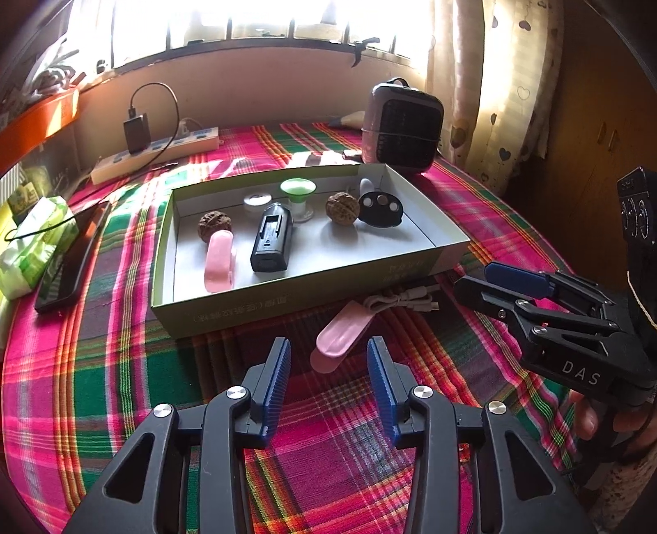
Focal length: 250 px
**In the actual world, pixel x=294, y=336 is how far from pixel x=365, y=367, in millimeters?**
49

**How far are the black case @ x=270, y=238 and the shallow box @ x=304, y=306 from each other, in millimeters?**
59

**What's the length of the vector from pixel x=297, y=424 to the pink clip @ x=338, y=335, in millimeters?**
55

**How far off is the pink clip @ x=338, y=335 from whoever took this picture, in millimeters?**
136

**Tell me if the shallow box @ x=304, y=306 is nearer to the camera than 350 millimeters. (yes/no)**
Yes.

